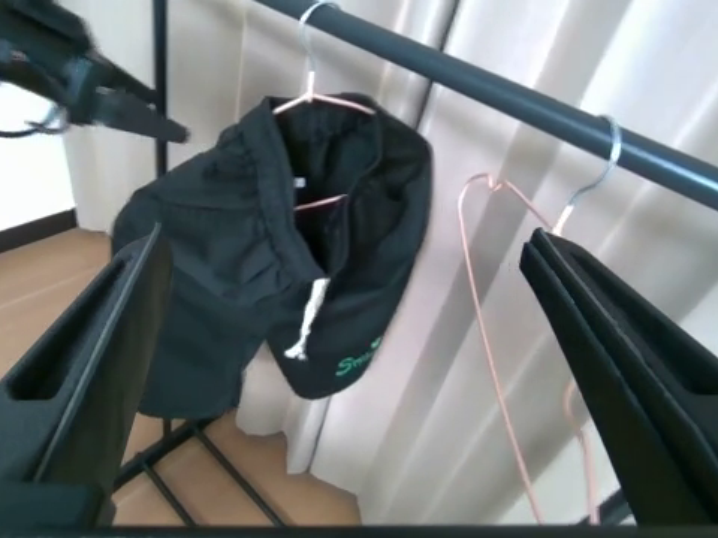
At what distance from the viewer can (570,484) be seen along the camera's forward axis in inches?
32.91

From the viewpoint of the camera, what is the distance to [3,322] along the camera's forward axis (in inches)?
55.48

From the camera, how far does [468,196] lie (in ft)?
2.359

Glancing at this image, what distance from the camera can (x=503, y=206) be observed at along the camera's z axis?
692 millimetres

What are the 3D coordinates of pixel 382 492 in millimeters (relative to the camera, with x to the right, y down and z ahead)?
(57, 572, 1236)

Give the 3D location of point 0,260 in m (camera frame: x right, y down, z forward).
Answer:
(-1.281, -0.030, 1.600)

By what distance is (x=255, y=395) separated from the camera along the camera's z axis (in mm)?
1307

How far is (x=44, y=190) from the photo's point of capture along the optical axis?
1721 millimetres

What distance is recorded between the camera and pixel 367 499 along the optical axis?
1310mm

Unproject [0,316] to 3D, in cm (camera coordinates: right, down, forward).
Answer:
(-114.2, 15.1, 142.5)

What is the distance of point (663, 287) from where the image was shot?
0.594m

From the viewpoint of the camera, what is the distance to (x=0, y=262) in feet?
5.228
